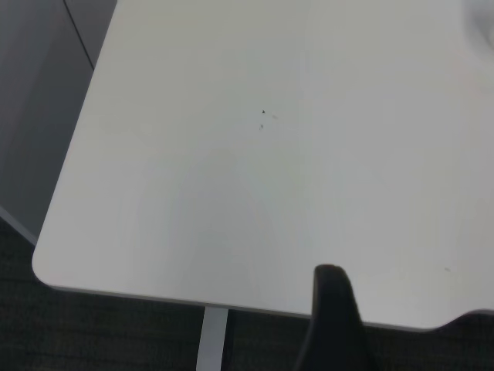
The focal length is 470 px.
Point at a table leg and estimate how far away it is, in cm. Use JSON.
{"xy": [210, 355], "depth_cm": 120.4}
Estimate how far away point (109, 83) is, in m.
0.582
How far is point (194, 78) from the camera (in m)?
0.584
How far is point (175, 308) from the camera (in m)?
1.329
